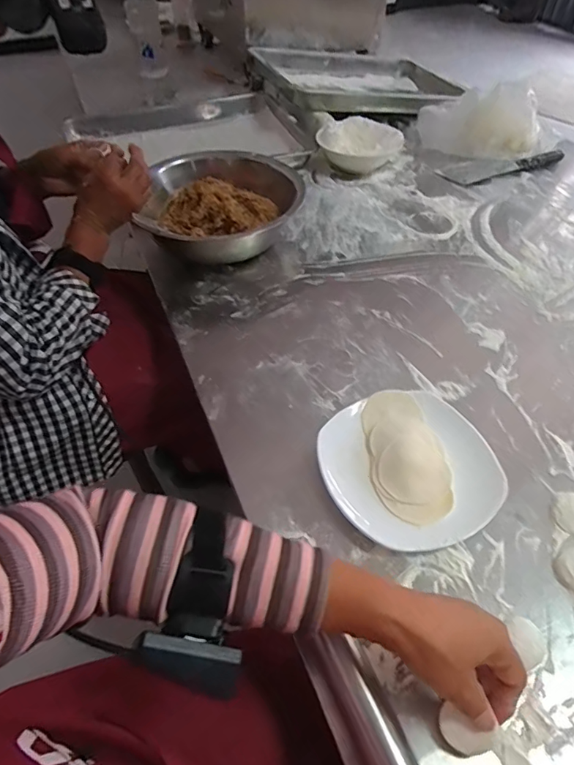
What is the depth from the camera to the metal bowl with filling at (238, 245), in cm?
77.3
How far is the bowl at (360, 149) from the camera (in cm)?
95.2
